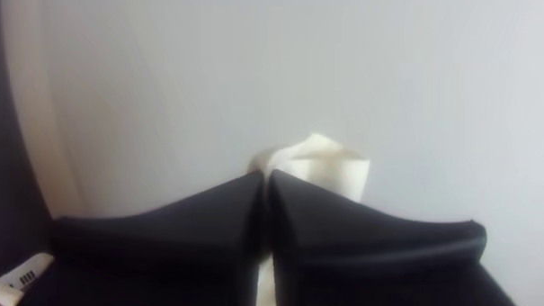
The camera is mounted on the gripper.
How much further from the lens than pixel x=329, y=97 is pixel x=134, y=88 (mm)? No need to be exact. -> Pixel x=134, y=88 is more remote from the camera than pixel x=329, y=97 by 197 millimetres.
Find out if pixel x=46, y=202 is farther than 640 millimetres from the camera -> Yes
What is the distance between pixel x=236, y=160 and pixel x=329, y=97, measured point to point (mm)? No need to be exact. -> The real-world distance between pixel x=236, y=160 and pixel x=329, y=97 is approximately 292 millimetres.
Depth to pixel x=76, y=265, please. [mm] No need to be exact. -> Along the camera's viewing axis, pixel x=76, y=265 is 41 millimetres out.
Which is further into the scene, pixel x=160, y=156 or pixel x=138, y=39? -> In this photo, of pixel x=160, y=156 and pixel x=138, y=39, the more distant one is pixel x=160, y=156.
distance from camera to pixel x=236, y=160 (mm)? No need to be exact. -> The range from the camera to pixel x=236, y=160 is 781 millimetres.
